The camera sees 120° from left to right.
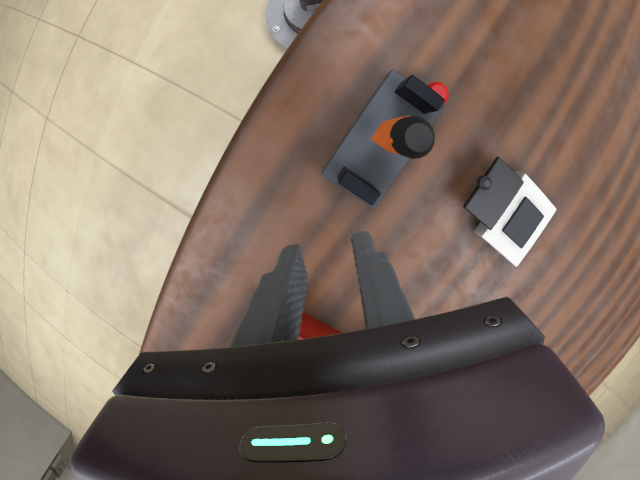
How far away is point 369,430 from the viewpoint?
44 mm

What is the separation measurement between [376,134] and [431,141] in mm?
92

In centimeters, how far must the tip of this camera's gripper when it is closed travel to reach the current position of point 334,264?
20.0

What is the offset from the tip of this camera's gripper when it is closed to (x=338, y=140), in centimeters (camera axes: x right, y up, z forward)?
(1.5, 12.3, 14.7)

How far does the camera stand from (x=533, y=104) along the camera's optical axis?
30.3cm

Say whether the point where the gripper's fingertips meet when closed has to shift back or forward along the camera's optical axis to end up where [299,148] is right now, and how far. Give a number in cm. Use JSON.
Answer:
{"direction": "forward", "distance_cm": 15.1}

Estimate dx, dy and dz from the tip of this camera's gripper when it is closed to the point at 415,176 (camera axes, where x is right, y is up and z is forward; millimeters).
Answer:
(108, 85, 158)

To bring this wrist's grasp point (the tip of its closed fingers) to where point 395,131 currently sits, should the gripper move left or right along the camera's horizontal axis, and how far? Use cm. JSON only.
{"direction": "right", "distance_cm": 4.2}

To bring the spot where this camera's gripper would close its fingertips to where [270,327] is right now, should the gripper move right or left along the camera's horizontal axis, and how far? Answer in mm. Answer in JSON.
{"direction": "left", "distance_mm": 23}

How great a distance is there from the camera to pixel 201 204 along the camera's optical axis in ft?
1.191

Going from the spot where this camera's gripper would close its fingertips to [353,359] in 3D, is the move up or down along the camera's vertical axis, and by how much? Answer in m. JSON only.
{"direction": "down", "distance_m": 0.016}

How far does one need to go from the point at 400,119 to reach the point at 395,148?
20mm

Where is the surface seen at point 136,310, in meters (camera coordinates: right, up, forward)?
(-0.970, -0.372, 1.379)

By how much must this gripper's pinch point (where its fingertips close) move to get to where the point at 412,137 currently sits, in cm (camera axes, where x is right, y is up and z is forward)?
(5.0, 7.2, -1.5)

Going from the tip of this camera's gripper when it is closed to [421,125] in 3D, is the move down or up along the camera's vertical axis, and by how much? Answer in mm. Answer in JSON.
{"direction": "up", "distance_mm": 79}

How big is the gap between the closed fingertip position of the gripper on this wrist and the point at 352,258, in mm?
199

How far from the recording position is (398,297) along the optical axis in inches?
4.03

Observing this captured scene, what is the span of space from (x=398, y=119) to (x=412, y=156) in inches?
1.49

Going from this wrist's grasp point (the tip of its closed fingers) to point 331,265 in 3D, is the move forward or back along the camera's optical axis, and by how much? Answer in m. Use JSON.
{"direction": "forward", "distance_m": 0.199}

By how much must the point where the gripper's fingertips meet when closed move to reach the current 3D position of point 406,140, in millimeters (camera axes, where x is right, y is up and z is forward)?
(46, 70, -14)
